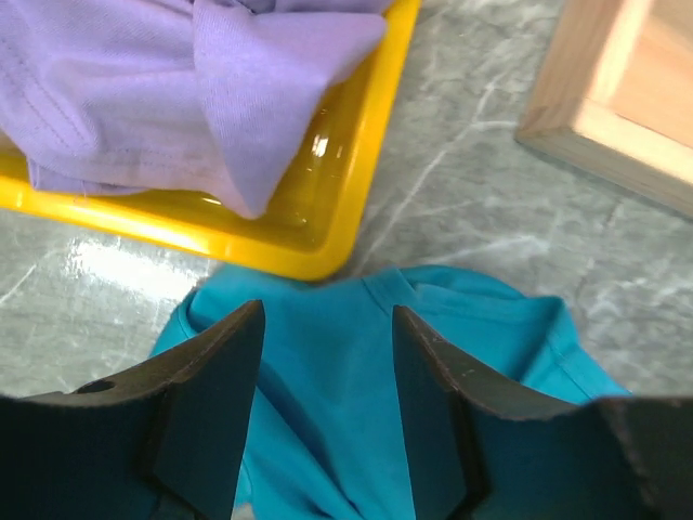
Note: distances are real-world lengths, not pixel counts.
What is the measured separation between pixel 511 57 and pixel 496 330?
5.99 inches

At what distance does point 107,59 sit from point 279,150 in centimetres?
6.0

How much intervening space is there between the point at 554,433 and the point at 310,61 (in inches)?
4.10

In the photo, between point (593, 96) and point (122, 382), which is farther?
point (593, 96)

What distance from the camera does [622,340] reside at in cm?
28.4

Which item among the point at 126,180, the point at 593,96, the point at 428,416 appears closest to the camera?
the point at 428,416

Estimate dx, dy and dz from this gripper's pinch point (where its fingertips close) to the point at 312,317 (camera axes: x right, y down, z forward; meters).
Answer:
(-0.008, 0.006, 0.036)

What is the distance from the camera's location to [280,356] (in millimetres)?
195

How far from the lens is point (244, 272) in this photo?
0.652 feet

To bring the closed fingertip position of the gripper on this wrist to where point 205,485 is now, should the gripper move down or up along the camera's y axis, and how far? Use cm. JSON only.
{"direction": "down", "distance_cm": 3.0}

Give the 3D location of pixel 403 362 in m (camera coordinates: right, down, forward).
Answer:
(0.017, 0.030, 0.127)

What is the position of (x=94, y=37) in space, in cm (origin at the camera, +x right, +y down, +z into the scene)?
(-7.7, -6.9, 12.9)

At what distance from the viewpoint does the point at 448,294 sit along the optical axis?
8.78 inches

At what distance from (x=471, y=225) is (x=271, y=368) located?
0.461ft

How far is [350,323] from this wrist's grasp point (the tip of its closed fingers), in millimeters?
36

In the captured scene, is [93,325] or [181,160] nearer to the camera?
[181,160]

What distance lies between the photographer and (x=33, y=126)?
14.0 cm

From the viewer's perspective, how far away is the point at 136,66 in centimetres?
12.7

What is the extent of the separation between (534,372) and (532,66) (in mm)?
169

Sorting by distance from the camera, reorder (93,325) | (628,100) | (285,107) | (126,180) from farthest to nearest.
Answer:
(628,100), (93,325), (126,180), (285,107)

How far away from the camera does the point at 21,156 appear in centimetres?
16.1

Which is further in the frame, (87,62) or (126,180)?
(126,180)

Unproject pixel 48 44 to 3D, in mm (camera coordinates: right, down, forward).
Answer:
(-93, -69, 132)

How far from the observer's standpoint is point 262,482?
20.8 centimetres

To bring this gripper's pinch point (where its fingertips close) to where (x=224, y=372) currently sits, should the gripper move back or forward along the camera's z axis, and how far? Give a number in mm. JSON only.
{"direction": "back", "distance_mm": 48}

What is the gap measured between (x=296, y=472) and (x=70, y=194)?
0.16 metres

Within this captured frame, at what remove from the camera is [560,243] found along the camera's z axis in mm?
262
